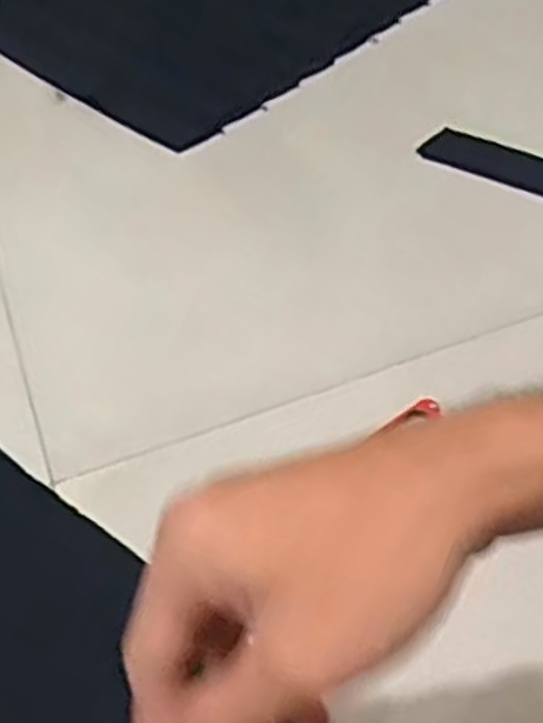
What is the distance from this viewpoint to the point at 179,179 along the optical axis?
0.766 meters

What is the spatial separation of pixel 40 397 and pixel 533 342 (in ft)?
1.085

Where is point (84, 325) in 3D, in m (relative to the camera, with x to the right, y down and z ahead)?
(-0.132, -0.025, 0.677)

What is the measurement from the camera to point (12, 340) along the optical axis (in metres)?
0.674

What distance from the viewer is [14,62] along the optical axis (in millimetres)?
914

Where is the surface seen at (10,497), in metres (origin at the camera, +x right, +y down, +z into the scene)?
(-0.157, 0.082, 0.583)

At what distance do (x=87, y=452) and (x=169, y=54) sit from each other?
1.466 feet

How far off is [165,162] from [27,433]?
0.272 m

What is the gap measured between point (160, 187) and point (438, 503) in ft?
1.844

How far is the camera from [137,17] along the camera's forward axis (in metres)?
0.931

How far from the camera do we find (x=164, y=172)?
76.9cm

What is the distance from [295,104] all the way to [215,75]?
0.280 ft

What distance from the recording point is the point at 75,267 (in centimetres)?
71.7

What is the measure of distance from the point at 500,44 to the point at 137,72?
0.343 meters

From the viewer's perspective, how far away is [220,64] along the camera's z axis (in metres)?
0.870

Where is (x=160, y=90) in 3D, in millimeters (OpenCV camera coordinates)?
(-99, -244, 858)

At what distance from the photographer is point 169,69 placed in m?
0.877

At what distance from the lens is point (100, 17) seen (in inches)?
37.03
